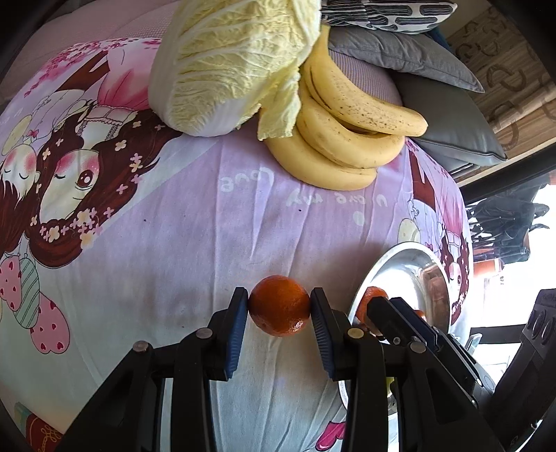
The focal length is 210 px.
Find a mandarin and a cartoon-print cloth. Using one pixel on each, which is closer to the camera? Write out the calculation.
Mandarin: pixel (279, 311), depth ≈ 10.8 cm
Cartoon-print cloth: pixel (208, 225), depth ≈ 17.5 cm
Comparison: 10.8 < 17.5
Answer: mandarin
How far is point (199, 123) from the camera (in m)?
0.150
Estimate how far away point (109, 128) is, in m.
0.151
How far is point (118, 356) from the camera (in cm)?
12.2
